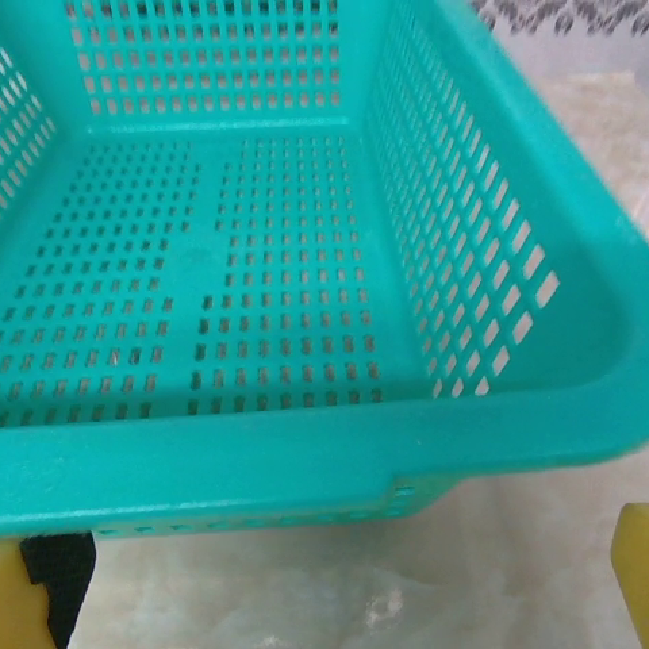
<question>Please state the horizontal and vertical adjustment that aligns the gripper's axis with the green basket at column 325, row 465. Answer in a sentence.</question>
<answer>Translate 4mm to the left and 19mm up.</answer>
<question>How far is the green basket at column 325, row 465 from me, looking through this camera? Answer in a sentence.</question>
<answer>It's 81mm away.</answer>
